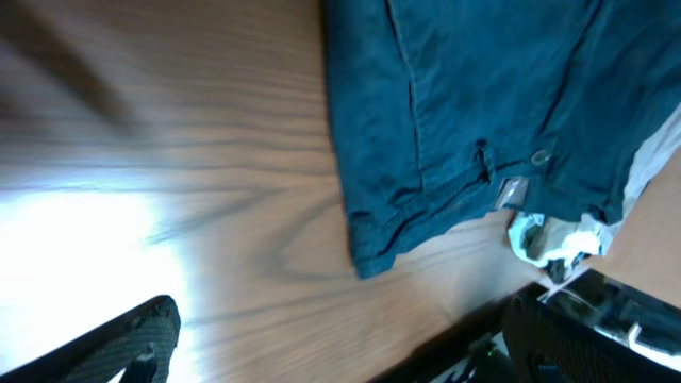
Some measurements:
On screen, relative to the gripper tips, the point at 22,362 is lower.
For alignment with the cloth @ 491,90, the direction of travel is right.
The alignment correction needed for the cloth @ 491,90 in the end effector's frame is 4 inches right and 1 inch up.
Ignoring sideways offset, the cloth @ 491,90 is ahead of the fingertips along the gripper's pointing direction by 7 inches.
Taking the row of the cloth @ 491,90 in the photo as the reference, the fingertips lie below it.
